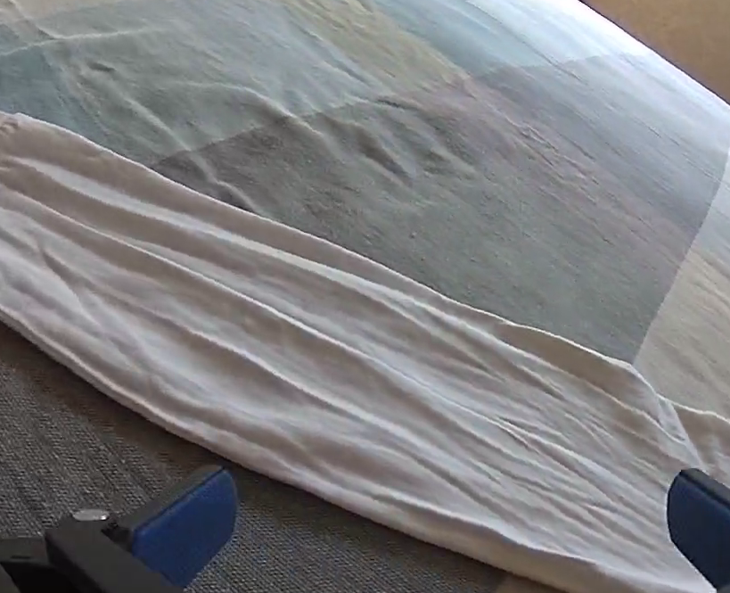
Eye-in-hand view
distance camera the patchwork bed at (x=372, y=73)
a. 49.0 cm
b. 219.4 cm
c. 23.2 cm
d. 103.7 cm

a.

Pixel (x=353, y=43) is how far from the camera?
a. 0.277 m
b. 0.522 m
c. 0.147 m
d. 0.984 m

b.

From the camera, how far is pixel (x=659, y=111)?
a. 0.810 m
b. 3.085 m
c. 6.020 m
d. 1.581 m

a.

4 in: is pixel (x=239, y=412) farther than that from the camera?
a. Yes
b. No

a.

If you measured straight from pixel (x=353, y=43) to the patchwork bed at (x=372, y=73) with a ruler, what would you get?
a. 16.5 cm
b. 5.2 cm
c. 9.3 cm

b.

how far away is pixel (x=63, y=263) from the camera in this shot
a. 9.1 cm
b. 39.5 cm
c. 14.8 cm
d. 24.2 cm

d.

